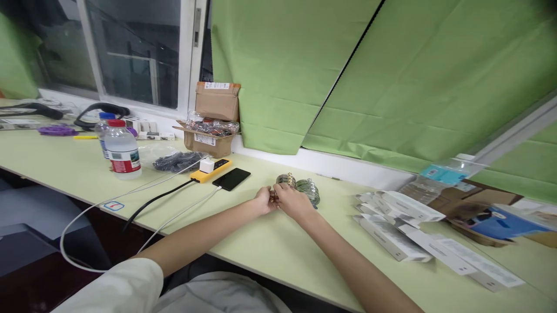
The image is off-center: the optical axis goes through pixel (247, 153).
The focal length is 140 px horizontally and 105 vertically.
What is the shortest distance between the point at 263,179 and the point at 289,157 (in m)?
0.266

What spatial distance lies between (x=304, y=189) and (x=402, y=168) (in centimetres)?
65.6

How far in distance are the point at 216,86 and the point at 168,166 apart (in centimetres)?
51.6

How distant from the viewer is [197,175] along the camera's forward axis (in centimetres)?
46.5

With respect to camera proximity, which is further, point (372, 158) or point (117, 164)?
point (372, 158)

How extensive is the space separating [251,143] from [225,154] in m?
0.157

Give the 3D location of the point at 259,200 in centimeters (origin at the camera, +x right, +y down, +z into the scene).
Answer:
(3.0, 16.0, 34.9)

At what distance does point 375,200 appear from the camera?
0.520 meters

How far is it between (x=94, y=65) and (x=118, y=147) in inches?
40.71

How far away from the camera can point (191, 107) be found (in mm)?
829

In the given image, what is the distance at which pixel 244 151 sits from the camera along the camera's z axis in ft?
2.478

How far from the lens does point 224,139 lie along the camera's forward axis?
0.625 m

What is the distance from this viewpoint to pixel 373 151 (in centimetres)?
72.8

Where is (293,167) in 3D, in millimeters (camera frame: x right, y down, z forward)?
(244, 94, 724)

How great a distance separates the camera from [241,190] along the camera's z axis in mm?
457

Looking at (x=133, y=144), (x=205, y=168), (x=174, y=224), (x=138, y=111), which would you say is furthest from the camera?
(x=138, y=111)

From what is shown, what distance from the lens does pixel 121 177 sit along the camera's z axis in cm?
42.4

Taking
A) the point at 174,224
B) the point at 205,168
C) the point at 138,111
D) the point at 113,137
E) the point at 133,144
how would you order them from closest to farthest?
the point at 174,224 < the point at 113,137 < the point at 133,144 < the point at 205,168 < the point at 138,111

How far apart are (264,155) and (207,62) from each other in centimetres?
86.6

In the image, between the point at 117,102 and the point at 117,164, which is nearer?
the point at 117,164

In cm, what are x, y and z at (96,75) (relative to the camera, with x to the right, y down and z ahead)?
(-97.0, -66.8, 87.6)

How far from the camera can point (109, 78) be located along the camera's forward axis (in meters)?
0.911

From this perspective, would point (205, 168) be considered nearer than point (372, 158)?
Yes
